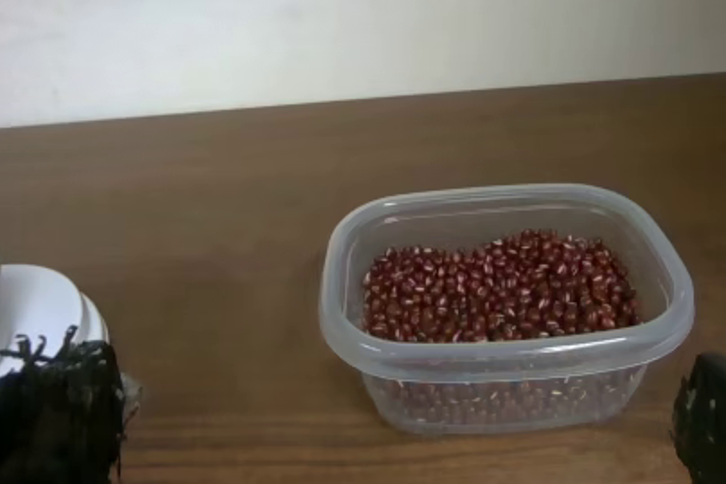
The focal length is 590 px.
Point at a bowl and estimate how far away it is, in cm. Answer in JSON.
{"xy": [442, 387], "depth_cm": 24.2}
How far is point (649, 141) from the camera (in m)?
0.511
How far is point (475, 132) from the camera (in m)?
0.545
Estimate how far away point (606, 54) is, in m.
0.619
